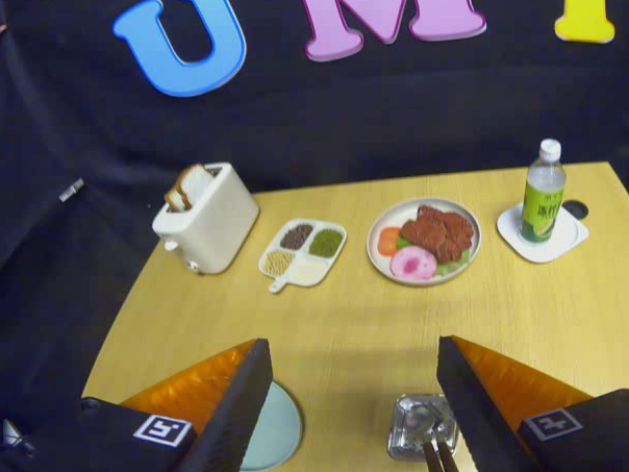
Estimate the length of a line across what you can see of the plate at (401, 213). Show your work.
True size ≈ 20.1 cm
Edge pixels: (367, 241), (480, 241)
Size in the image = 480 - 367 = 113 px
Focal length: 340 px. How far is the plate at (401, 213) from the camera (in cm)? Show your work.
Depth = focal length * true size / size in the image = 340 * 20.1 / 113 = 60.5 cm
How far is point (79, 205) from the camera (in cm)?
85.4
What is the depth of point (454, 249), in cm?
52.2
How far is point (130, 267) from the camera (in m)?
0.980
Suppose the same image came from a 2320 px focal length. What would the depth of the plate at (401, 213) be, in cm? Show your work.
Depth = focal length * true size / size in the image = 2320 * 20.1 / 113 = 412.7 cm
